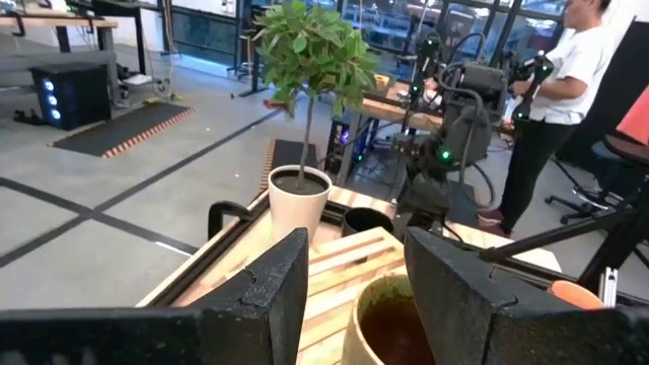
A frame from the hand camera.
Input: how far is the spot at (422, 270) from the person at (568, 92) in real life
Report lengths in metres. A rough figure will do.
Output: 2.3 meters.
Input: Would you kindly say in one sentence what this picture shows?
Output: It shows a robot gripper's view of a wooden slatted surface and a potted plant in a workshop-like room, with a person and robotic equipment in the background.
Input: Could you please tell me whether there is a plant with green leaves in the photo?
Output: Yes, there is a plant with green leaves.
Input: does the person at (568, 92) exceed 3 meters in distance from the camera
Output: No.
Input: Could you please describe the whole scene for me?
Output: The photo looks out from between two dark gripper fingers over a light wooden slatted surface, with a potted plant in a white pot and a round container with a dark interior nearby. Behind it are robotic equipment with green lights and a person in a white top. The room has a grey floor with dark lines, along with work tables and large windows.
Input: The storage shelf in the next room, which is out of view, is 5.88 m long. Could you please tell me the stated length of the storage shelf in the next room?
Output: It is 5.88 m.
